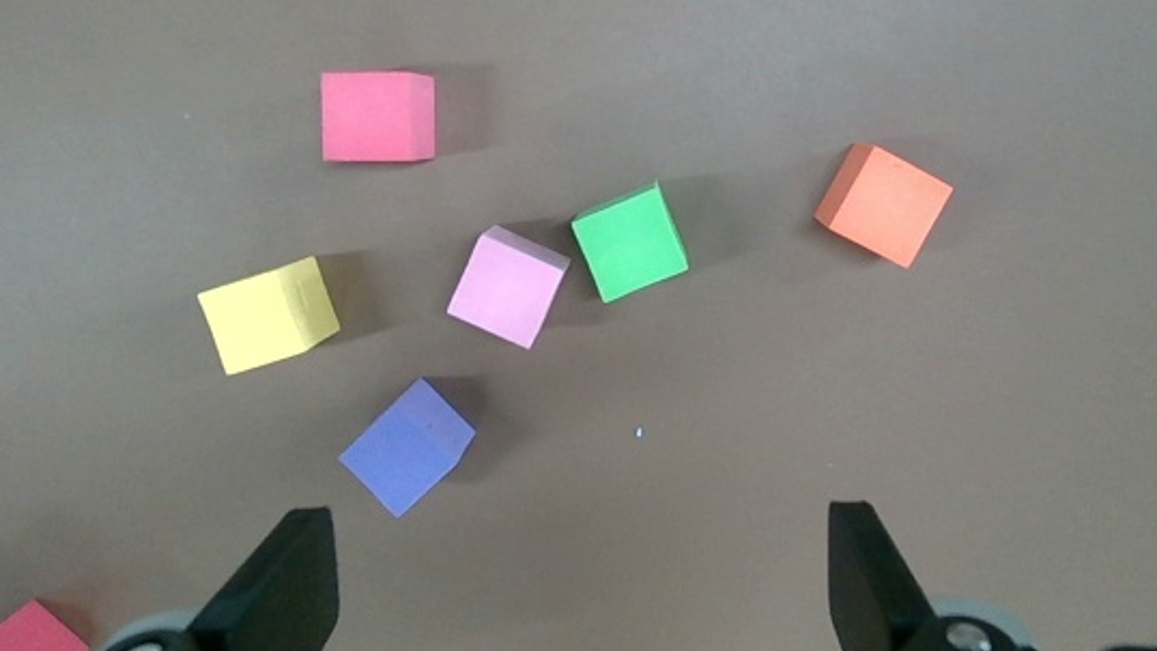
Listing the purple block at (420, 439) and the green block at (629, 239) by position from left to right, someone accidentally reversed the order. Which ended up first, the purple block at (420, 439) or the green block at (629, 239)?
the green block

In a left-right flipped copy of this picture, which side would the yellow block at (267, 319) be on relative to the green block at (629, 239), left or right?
right

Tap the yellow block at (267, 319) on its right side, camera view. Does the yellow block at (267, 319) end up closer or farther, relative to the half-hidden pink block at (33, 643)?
closer

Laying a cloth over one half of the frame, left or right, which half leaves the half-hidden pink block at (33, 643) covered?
left

